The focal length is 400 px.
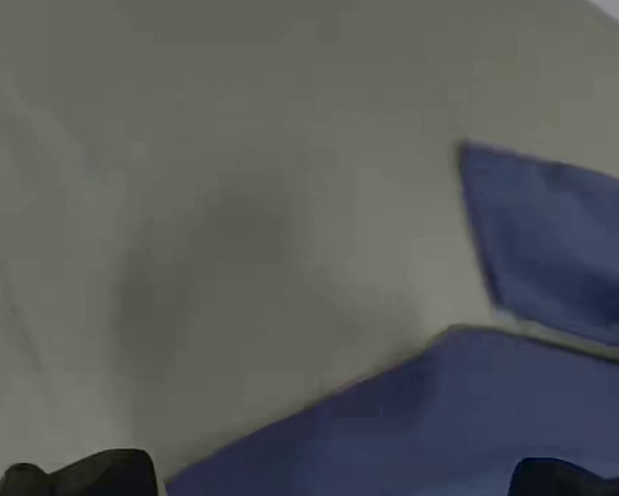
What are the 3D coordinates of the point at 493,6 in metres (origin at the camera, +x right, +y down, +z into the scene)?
(0.197, -0.272, 0.363)

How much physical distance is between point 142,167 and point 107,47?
0.112m

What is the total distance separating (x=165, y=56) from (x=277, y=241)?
0.148 metres

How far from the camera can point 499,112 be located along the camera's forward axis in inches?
10.19

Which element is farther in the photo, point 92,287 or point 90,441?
point 92,287

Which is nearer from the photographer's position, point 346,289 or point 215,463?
point 215,463

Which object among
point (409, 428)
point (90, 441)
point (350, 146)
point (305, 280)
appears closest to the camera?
point (90, 441)

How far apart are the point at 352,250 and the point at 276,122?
0.084 meters

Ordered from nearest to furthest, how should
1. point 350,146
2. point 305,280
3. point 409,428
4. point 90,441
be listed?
point 90,441 < point 409,428 < point 305,280 < point 350,146

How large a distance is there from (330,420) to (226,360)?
4.7 cm

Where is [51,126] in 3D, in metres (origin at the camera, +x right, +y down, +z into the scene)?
(-0.143, -0.069, 0.188)

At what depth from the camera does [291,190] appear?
19.3 centimetres

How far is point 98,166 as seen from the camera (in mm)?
182

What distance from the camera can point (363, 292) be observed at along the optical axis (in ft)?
0.573

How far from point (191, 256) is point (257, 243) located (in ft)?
0.097

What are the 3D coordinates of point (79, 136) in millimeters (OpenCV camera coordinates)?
(-123, -61, 188)

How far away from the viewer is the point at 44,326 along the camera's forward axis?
0.143 metres

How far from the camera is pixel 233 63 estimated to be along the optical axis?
9.09 inches

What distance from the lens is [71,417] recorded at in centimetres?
12.9

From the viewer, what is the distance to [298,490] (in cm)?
12.9

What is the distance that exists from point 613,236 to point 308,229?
21.6 cm

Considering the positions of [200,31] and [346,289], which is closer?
[346,289]

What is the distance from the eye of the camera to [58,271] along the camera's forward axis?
0.155 meters
